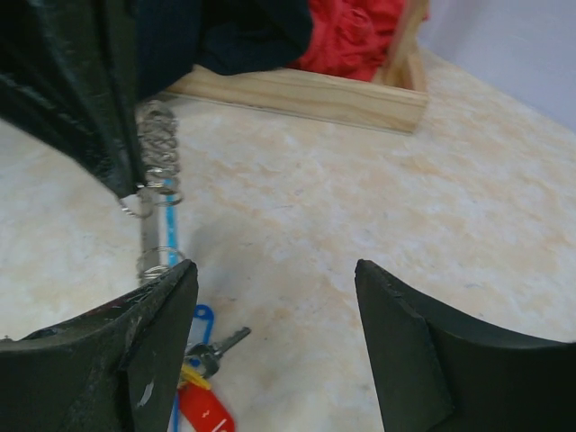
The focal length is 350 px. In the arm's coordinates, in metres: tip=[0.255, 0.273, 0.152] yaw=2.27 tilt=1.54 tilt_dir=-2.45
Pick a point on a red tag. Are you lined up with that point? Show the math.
Red tag: pixel (207, 414)
Spot straight below the gripper: (255, 362)
Offset right in the picture ≈ -0.030 m
Offset up in the picture ≈ -0.035 m
Picture right, in the arm's axes = (cos(yaw), sin(yaw)) = (cos(2.27), sin(2.27)) = (-0.644, 0.765)
Picture up, in the arm's axes = (-sin(yaw), cos(yaw)) = (-0.765, -0.644)
Move = offset right × picture right + offset up × picture up = -0.030 × (-0.644, 0.765) + (-0.035) × (-0.765, -0.644) = (0.046, 0.000) m
Goal = tip + move = (0.255, 0.273) + (0.046, 0.000) = (0.301, 0.273) m
Length of the move = √(0.046² + 0.000²) = 0.046 m
Lined up (within 0.02 m)? 0.046 ≥ 0.02, so no
